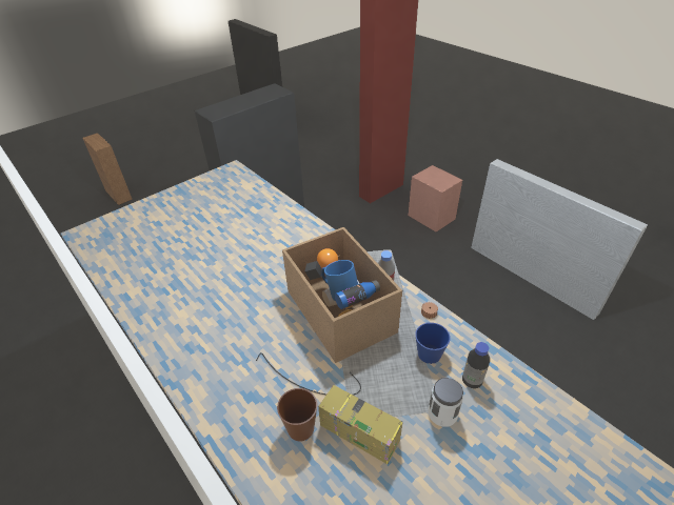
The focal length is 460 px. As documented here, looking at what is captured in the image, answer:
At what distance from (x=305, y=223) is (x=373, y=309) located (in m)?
0.60

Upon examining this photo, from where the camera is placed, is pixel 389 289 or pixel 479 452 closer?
pixel 479 452

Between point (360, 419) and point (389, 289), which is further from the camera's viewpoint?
point (389, 289)

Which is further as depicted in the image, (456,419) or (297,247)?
(297,247)

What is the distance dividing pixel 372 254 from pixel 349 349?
414 millimetres

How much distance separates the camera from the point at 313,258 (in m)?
1.36

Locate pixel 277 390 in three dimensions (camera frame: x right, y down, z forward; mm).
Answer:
(-149, 347, 1150)

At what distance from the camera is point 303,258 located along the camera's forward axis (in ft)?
4.40

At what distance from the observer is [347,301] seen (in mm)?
1168

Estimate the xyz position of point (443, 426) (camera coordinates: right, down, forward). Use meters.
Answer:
(0.247, 0.403, 1.061)

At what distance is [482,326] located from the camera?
2.45m

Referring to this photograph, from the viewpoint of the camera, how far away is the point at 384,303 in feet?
3.79

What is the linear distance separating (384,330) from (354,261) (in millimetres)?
236

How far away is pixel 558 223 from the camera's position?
235.0 centimetres

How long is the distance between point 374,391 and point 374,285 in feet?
0.88

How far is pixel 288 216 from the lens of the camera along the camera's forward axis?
5.532ft

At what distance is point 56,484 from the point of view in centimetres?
190.0
